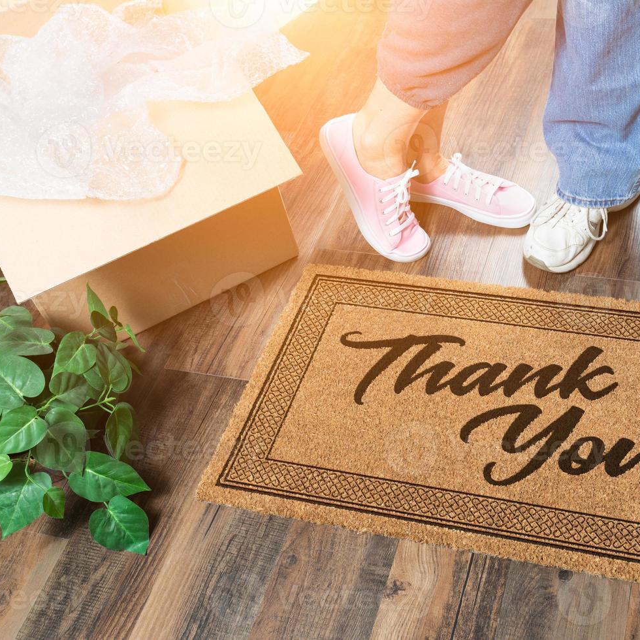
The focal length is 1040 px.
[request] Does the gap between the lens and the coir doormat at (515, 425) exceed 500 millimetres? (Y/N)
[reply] Y
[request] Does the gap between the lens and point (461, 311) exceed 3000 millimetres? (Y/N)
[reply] N
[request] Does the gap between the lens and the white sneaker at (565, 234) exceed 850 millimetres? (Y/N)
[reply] Y
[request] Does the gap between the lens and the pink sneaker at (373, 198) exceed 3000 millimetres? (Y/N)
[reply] N
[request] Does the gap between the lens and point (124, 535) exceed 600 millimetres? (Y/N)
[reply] Y
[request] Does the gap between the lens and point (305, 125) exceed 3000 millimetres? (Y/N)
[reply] N
